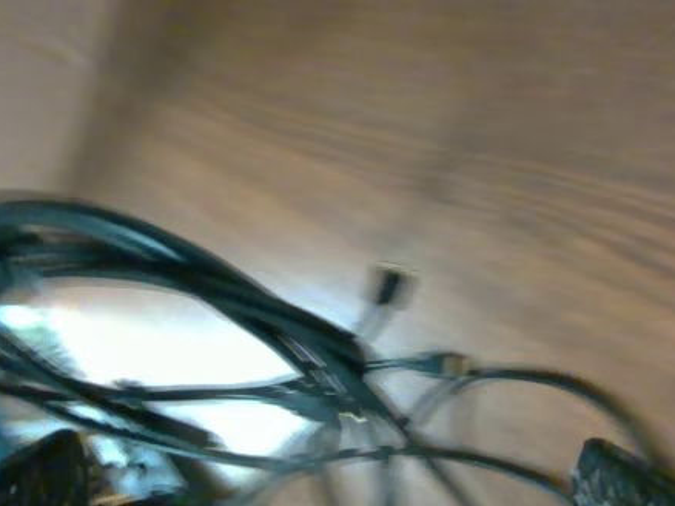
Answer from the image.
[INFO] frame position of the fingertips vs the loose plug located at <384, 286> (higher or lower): Lower
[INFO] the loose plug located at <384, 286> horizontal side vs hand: Right
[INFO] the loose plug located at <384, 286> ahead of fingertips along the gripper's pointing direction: 25.1 cm
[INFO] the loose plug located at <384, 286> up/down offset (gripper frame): Down by 8.3 cm
